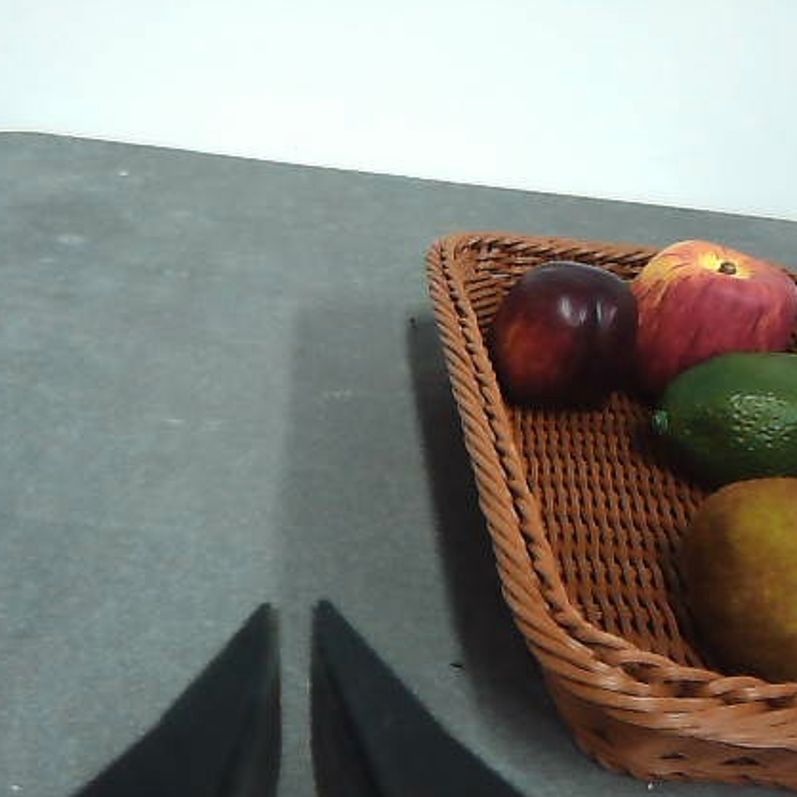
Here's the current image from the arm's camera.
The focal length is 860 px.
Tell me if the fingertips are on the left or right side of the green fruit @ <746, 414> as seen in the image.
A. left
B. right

A. left

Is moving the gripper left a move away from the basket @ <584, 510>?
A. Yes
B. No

A. Yes

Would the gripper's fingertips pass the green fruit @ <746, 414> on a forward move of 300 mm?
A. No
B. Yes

B. Yes

